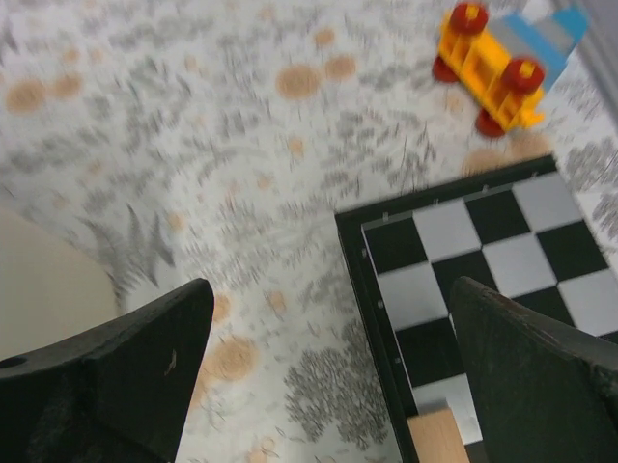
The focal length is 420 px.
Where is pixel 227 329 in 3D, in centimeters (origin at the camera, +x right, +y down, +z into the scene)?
(-5.9, 7.1, 30.7)

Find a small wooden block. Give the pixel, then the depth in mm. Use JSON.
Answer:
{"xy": [436, 436], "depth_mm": 219}

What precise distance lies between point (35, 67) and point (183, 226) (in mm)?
246

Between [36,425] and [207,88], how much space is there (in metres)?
0.363

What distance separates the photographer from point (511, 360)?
96 mm

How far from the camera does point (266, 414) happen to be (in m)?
0.282

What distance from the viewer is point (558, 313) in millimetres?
243

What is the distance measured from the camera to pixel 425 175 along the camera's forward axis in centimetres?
32.8

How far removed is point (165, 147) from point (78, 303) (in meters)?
0.154

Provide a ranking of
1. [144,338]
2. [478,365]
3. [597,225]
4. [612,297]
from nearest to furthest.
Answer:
[144,338] → [478,365] → [612,297] → [597,225]

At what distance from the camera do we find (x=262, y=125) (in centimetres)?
36.5

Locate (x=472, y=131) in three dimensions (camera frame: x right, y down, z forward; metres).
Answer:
(0.135, -0.082, 0.336)

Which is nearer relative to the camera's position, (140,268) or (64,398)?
(64,398)

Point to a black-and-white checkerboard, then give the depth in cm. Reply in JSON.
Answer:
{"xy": [499, 251], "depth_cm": 26.1}

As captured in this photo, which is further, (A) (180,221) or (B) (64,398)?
(A) (180,221)

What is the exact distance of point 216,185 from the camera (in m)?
0.350

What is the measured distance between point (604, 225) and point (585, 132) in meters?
0.080

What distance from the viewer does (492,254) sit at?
10.27 inches

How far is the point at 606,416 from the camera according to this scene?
62mm
